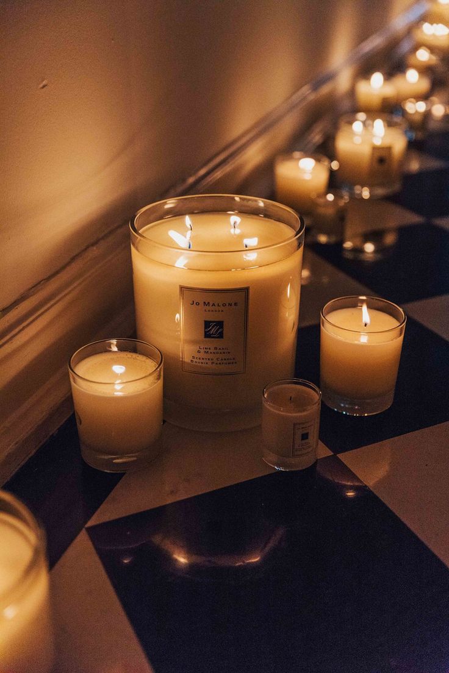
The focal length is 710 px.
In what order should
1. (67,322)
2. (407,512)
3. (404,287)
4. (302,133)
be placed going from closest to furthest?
(407,512) → (67,322) → (404,287) → (302,133)

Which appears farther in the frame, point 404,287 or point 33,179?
point 404,287

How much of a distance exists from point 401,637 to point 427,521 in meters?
0.13

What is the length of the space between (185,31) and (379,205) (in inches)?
21.4

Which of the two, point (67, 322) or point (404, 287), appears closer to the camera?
point (67, 322)

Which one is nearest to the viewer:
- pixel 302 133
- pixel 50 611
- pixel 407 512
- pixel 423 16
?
pixel 50 611

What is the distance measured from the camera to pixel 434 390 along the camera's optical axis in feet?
2.77

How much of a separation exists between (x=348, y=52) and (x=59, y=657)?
1743 mm

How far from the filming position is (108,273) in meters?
0.88

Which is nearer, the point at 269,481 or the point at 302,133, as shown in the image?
the point at 269,481

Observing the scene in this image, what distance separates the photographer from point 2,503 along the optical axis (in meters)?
0.46

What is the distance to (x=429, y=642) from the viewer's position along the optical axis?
0.54 m

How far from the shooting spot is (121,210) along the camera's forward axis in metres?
0.91

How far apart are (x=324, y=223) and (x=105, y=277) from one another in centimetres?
48

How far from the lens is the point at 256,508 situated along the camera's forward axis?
2.20 ft

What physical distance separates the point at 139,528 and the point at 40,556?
23cm

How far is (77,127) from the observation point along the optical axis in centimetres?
76

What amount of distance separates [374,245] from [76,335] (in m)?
0.59

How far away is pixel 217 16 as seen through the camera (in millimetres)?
1076

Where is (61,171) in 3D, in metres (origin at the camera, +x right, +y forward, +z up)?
(-0.17, 0.75, 0.17)

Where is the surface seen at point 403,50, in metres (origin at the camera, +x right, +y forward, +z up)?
(0.62, 2.46, 0.99)

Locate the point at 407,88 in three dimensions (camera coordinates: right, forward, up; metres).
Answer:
(0.49, 1.89, 0.66)

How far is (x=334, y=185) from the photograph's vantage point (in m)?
1.48
